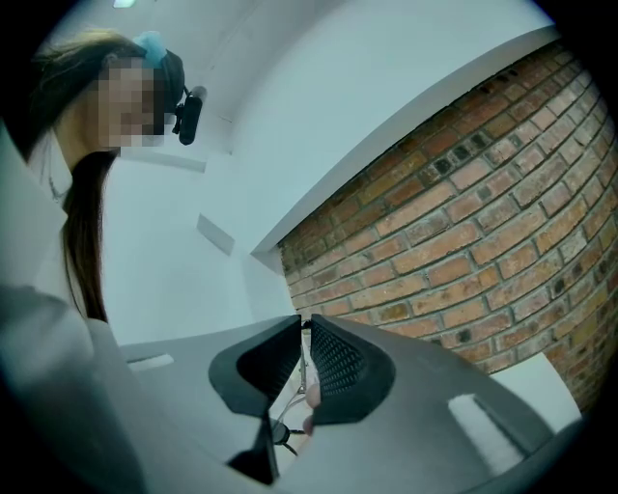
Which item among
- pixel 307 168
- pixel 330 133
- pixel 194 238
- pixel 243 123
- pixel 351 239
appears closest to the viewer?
pixel 330 133

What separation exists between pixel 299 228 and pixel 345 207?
235 mm

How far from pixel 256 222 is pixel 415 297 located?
2.026ft

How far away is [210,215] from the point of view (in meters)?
0.682

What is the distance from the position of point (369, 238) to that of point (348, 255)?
0.295ft

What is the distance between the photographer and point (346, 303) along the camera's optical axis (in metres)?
0.465

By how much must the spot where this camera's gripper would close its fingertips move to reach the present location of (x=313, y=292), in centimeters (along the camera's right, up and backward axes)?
(2.1, -13.9, -46.9)

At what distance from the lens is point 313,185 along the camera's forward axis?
1.268ft

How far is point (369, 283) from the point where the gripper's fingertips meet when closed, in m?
0.366

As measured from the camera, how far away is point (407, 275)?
342 millimetres

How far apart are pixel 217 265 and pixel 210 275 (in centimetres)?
5.4

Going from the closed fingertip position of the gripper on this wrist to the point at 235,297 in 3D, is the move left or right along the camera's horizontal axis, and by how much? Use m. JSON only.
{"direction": "left", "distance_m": 0.320}

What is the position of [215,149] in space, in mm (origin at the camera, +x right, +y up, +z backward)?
(-711, 731, -870)

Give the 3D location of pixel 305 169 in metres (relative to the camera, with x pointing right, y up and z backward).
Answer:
(-0.013, 0.225, -0.400)

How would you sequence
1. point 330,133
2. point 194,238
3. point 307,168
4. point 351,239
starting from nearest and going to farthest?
point 330,133 < point 307,168 < point 351,239 < point 194,238

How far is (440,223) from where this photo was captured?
0.950 feet

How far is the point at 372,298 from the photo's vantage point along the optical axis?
0.404m

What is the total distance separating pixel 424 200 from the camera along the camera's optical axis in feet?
1.042

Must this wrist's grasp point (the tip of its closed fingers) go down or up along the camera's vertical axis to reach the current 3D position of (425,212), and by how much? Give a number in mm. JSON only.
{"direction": "up", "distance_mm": 139}

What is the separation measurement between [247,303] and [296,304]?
222mm

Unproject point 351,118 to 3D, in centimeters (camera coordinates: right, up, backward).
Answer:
(10.4, 32.2, -29.1)

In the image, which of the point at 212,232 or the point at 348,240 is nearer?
the point at 348,240

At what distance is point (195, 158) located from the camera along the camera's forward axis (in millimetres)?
741

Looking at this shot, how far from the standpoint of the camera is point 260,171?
23.09 inches

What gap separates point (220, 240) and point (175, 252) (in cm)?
22.3

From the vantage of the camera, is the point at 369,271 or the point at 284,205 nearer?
the point at 369,271

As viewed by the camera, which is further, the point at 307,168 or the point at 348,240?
the point at 348,240
